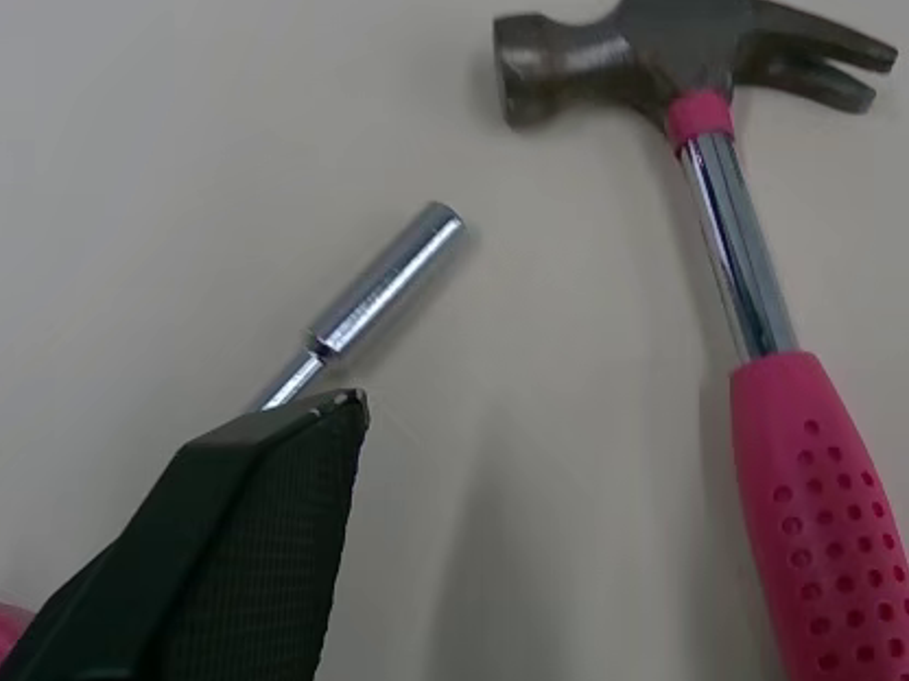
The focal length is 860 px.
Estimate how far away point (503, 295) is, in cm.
15.0
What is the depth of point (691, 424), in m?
0.14
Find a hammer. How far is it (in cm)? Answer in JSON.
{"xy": [669, 57], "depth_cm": 16.4}
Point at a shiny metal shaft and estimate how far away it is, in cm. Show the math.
Position in the image: (737, 249)
Edge pixels: (708, 254), (762, 238)
Span in the image = √((762 - 708)² + (254 - 238)²) = 56 px
Actual span ≈ 1.0 cm
Distance from the camera = focal length · actual span / span in the image = 860 · 1.0 / 56 = 15.4 cm
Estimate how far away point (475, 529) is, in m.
0.13
